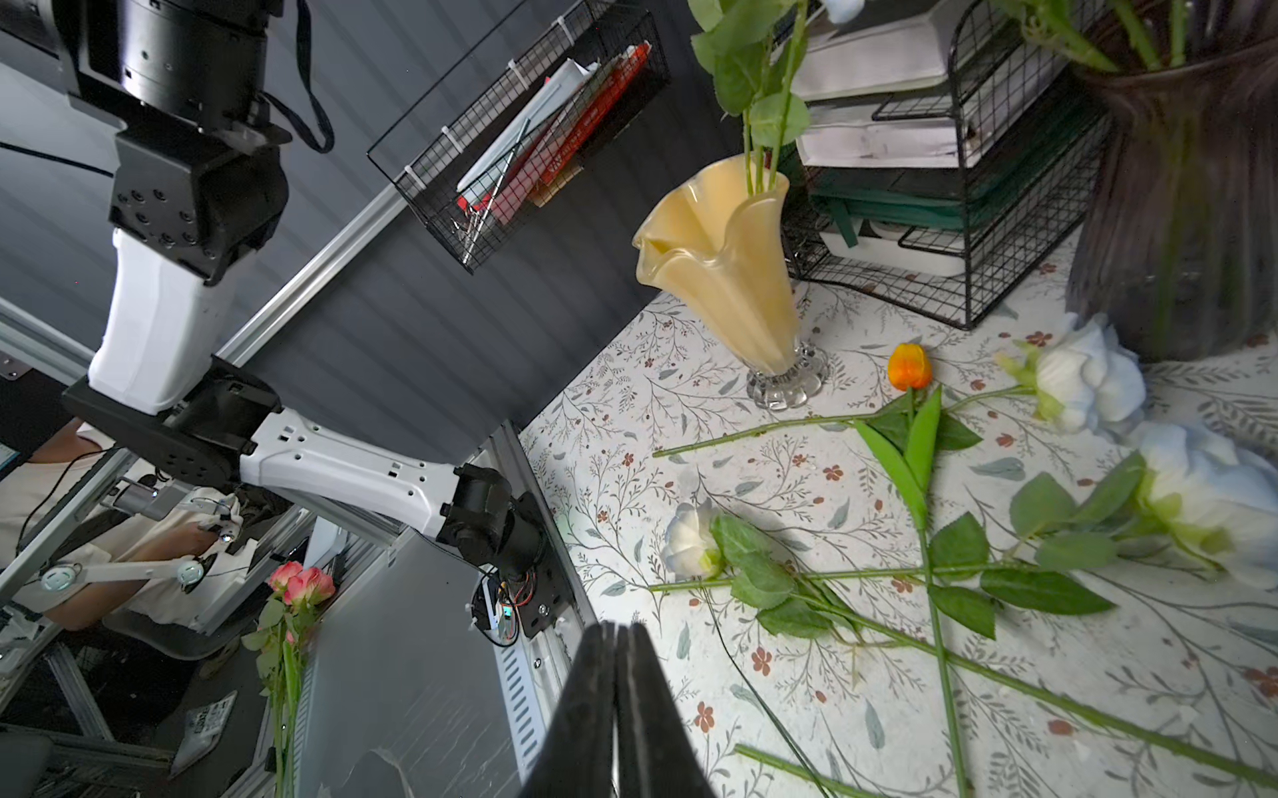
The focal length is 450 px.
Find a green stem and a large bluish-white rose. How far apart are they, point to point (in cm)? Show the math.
Green stem: at (747, 752), depth: about 33.1 cm
Large bluish-white rose: at (694, 558), depth: about 40.0 cm
Offset across the image: about 11.4 cm
Depth offset = 40.0 - 33.1 = 6.9 cm
Straight-line distance = sqrt(offset across the image^2 + depth offset^2) = sqrt(11.4^2 + 6.9^2) = 13.3 cm
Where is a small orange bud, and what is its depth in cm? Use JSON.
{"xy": [907, 364], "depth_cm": 41.0}
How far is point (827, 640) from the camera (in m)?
0.349
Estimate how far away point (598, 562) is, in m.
0.523
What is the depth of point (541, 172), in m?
0.561
